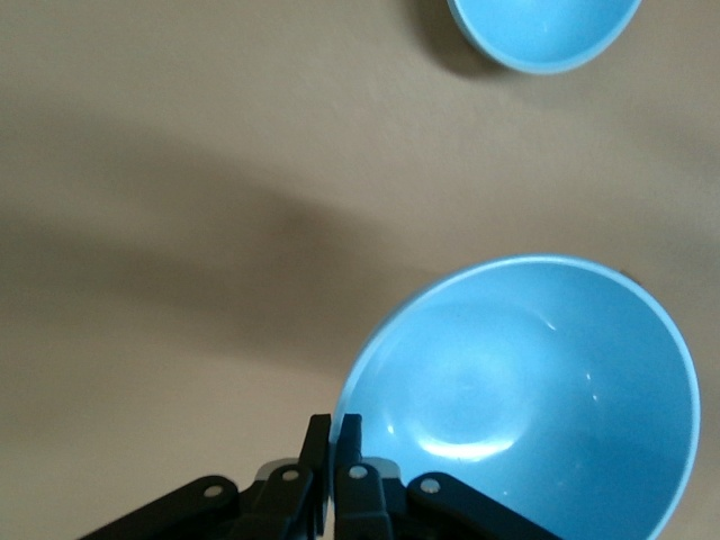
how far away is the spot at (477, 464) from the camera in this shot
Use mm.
about 199 mm

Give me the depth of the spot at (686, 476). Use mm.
about 166 mm

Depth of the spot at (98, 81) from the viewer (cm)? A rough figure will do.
about 29 cm

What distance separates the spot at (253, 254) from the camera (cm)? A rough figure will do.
about 34 cm

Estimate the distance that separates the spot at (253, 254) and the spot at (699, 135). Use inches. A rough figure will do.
about 15 in

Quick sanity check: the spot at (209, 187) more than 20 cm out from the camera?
yes

